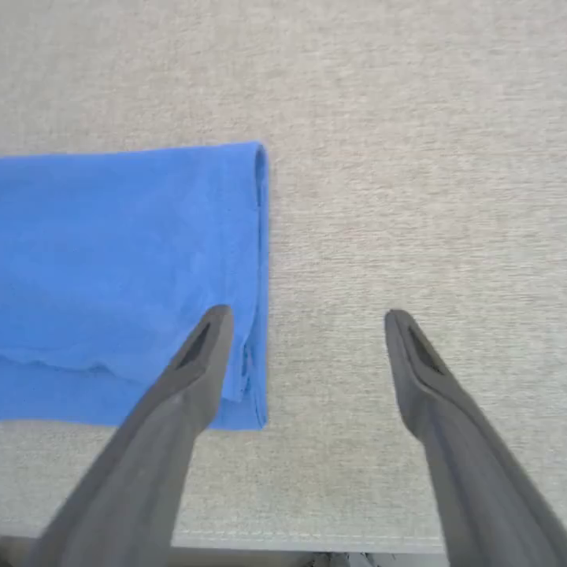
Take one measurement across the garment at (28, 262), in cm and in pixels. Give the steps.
Actual size ~ 13.1 cm
Endpoints: (28, 157), (28, 418)
Size in pixels = 418 - 157 = 261 px
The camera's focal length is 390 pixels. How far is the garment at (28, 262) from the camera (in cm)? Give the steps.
Depth = focal length * actual size / size in pixels = 390 * 13.1 / 261 = 19.6 cm
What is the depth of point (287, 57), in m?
0.195
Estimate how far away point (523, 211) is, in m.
0.174
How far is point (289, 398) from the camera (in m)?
0.180
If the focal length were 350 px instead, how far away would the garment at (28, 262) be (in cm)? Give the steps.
Depth = focal length * actual size / size in pixels = 350 * 13.1 / 261 = 17.6 cm
